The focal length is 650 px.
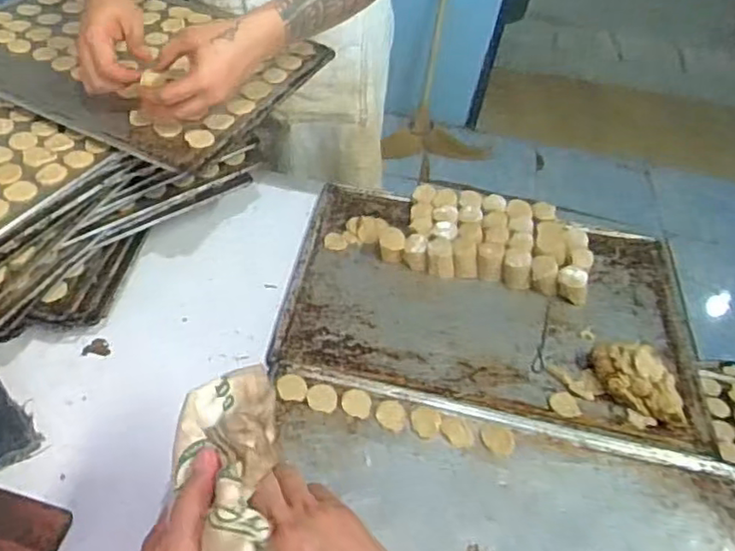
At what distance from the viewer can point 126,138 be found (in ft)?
2.201

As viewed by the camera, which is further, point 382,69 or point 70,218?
point 382,69

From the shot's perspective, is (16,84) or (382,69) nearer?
(16,84)

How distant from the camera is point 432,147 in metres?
2.378

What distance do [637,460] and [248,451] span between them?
15.59 inches

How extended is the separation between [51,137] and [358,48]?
1.541 ft

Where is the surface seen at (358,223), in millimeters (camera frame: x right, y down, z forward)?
(-14, -71, 869)

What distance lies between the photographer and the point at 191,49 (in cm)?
63.4

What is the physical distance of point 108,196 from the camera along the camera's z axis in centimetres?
68.3

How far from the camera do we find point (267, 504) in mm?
414

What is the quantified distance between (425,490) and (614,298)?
0.379m

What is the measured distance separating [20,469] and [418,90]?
195.3 centimetres

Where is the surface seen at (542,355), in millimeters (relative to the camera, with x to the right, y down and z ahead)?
(191, 87, 763)

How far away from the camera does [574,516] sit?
610 mm

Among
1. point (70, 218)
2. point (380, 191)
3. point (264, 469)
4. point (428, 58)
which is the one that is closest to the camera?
point (264, 469)

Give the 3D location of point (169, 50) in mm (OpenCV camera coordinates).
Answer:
(-207, -235, 642)

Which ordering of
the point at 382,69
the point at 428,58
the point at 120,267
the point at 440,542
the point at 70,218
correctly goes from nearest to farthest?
the point at 440,542
the point at 70,218
the point at 120,267
the point at 382,69
the point at 428,58

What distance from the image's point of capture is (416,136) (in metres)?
2.386

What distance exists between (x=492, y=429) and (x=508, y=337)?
14.7cm

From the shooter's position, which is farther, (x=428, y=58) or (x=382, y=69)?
(x=428, y=58)

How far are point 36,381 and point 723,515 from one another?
2.146 feet

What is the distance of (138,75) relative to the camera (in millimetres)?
676

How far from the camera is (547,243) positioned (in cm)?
83.3
